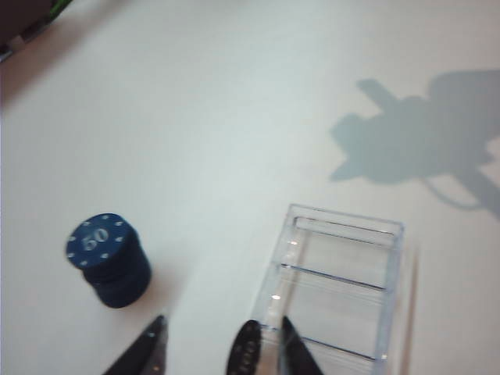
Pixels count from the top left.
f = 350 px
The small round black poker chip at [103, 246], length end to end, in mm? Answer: It measures roughly 63mm.
